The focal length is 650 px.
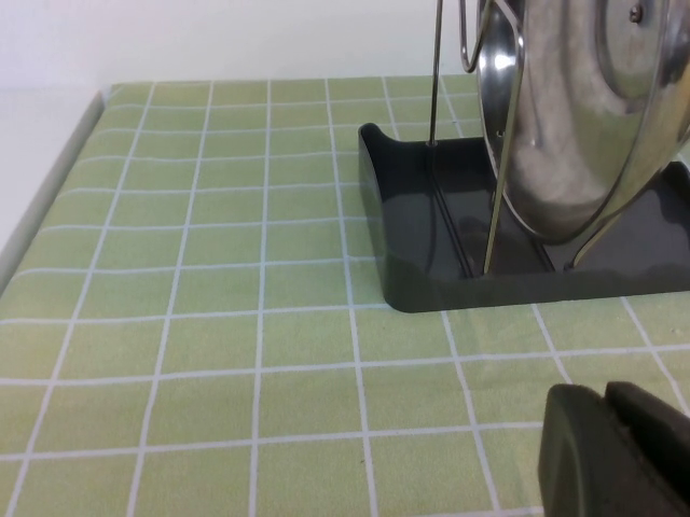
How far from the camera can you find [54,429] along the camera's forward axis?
1.002 feet

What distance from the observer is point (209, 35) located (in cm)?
57.4

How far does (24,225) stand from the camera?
43.1 centimetres

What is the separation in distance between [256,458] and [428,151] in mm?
261

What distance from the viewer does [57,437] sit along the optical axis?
0.30m

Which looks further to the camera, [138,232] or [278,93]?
[278,93]

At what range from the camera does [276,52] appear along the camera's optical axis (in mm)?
586

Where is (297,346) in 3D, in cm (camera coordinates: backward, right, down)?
(-34.4, -2.3, 4.2)

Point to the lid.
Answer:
[582,120]

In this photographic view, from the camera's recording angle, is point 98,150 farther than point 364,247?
Yes

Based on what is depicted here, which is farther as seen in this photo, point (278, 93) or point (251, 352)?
point (278, 93)

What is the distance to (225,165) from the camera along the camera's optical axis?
1.600 feet

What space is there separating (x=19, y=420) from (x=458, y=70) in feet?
1.52

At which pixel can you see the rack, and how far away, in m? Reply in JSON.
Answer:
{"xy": [431, 215], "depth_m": 0.434}

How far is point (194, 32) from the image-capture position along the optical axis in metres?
0.57

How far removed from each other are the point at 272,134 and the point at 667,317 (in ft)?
1.04

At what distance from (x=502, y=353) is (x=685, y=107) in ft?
0.47

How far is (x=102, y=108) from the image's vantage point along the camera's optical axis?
583 mm

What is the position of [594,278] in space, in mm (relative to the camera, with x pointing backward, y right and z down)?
(-358, 139, 6)
